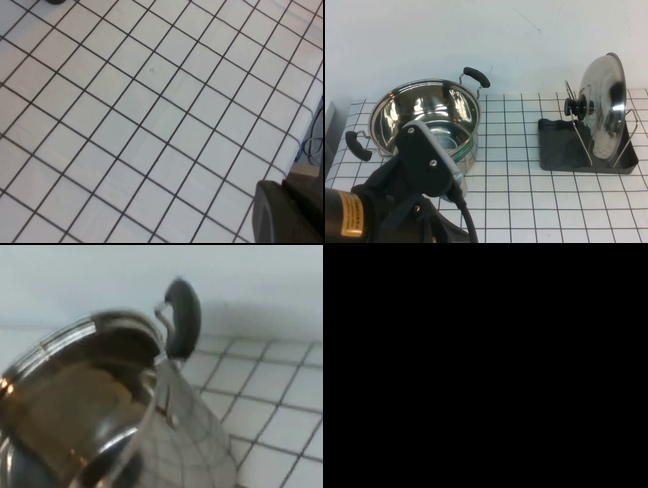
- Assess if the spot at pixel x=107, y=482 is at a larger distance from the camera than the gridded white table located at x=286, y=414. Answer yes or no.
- no
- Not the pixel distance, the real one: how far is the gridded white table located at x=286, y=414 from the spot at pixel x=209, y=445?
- 88 millimetres
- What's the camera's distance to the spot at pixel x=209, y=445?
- 518 millimetres
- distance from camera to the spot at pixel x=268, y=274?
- 560 millimetres
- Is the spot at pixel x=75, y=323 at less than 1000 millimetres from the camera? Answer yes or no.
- yes
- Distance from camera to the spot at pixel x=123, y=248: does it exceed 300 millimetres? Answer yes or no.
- yes
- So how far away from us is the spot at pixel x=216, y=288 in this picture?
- 617 millimetres
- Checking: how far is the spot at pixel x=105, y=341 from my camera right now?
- 603 millimetres
